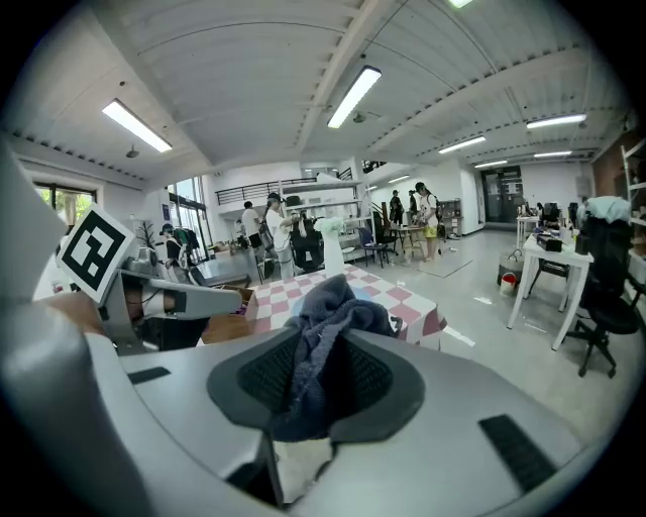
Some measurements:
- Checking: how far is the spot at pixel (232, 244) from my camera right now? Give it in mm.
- Along the camera's viewing axis, the spot at pixel (232, 244) is 5342 mm out.
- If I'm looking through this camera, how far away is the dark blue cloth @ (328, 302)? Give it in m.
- The depth of the dark blue cloth @ (328, 302) is 0.101 m.
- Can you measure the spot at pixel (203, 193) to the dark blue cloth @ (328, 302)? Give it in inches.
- A straight line from the spot at pixel (203, 193) to the dark blue cloth @ (328, 302) would be 278.4 in long.
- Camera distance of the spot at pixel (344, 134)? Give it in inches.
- The camera sees the spot at pixel (344, 134) at a depth of 105.4 in.
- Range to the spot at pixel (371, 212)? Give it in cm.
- In this image, the depth of the spot at pixel (371, 212) is roughly 335.6 cm.
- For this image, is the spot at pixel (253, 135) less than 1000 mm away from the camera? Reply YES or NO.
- NO.
